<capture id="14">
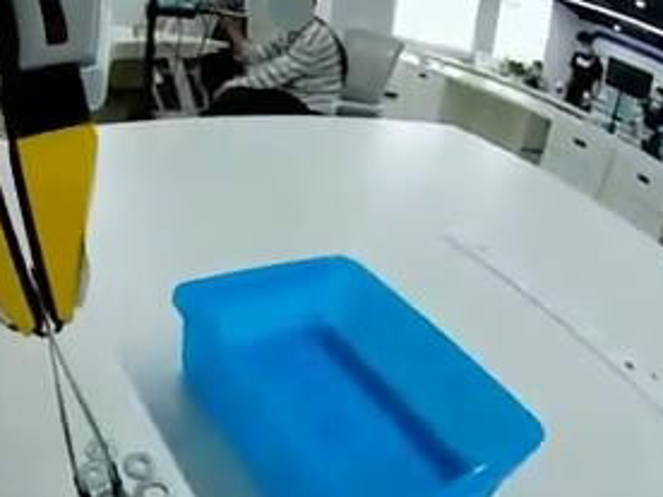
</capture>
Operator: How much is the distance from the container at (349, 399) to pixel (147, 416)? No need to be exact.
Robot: 114mm
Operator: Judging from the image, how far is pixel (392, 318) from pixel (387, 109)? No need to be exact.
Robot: 3266mm
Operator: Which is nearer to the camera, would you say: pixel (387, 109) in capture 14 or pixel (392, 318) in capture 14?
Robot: pixel (392, 318) in capture 14
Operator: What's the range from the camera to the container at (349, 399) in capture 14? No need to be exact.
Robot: 280mm
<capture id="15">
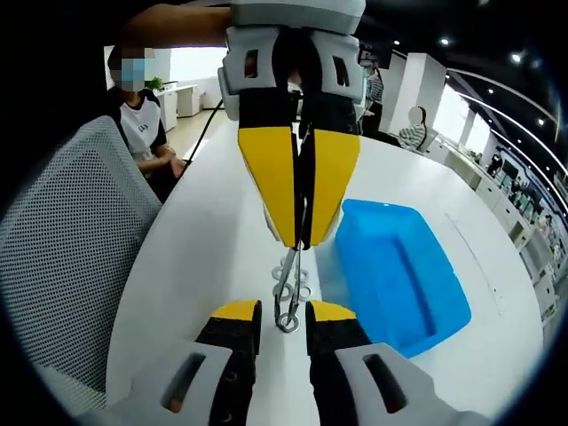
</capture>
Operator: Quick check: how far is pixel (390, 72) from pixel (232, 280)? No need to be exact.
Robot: 4864mm
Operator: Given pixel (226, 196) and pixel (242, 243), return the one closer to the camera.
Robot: pixel (242, 243)
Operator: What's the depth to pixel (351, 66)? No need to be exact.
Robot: 73mm
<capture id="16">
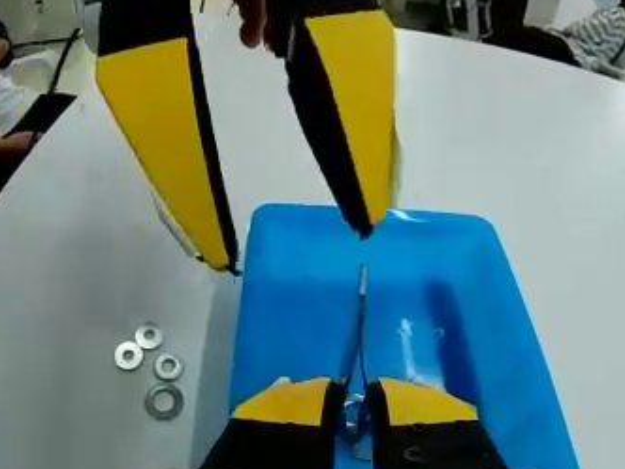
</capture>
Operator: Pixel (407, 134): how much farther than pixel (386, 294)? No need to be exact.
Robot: 131mm
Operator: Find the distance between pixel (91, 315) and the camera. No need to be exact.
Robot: 195mm
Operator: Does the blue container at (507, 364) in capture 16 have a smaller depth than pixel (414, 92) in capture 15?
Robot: yes
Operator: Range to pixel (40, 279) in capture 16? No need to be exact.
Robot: 205mm
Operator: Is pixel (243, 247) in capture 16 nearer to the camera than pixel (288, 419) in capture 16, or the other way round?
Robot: pixel (288, 419) in capture 16
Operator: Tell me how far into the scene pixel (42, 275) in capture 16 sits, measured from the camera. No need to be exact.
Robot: 207mm
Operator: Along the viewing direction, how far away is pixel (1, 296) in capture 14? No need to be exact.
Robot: 96mm
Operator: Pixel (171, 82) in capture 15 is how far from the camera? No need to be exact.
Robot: 2700mm
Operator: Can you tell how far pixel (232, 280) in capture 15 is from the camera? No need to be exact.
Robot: 167mm
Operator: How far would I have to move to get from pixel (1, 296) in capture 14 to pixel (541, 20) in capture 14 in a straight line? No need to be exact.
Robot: 6933mm
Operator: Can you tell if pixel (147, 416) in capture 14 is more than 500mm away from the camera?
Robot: no
